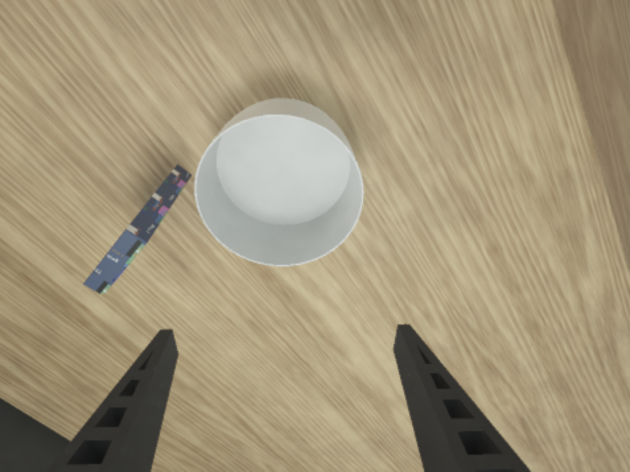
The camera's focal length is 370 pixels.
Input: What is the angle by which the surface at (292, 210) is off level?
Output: 0°
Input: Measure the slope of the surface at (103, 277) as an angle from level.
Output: 0°
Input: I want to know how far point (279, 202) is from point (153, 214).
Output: 134 mm
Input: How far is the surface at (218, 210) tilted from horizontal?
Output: 88°
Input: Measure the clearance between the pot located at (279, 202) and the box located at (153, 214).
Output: 24 mm
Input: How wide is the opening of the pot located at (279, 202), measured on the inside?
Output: 139 mm
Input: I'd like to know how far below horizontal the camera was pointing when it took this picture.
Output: 57°
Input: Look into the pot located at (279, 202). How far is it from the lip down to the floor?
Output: 68 mm
